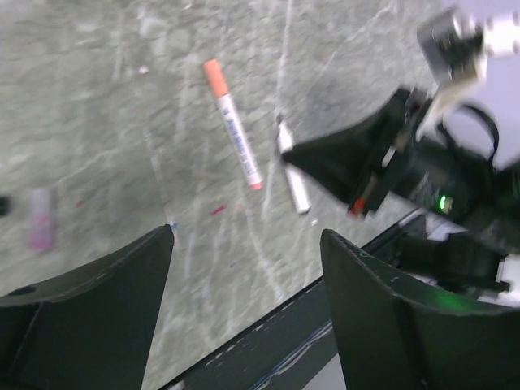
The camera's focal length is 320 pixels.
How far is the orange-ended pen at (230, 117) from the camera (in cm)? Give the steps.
Real size ≈ 12.1 cm
Endpoints: (209, 60), (258, 189)
Size in the image = √((258 - 209)² + (189 - 60)²) = 138 px
Distance from the camera = focal length · real size / size in the image = 320 · 12.1 / 138 = 28.1 cm
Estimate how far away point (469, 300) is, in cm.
7.0
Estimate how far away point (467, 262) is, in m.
0.407
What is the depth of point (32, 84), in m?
0.195
